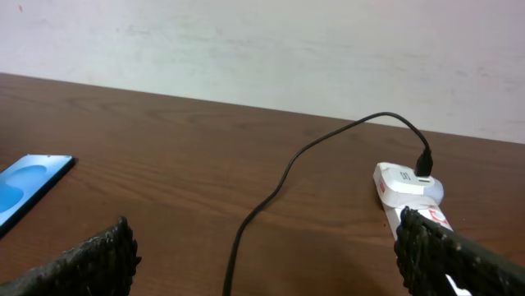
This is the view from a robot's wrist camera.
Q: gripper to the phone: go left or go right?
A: Left.
